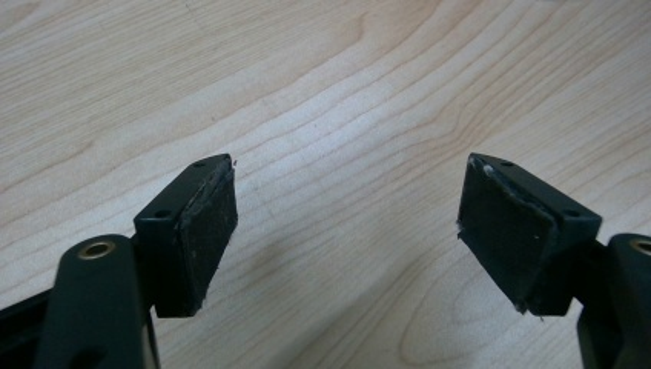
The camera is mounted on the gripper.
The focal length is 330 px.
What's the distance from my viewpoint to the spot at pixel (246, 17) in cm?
16 cm
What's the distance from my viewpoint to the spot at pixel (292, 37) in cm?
16 cm
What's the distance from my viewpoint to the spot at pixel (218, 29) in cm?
16 cm
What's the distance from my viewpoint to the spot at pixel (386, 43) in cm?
16 cm
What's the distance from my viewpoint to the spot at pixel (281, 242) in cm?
12 cm
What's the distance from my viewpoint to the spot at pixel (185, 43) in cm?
16 cm
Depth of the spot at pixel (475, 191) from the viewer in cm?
9 cm
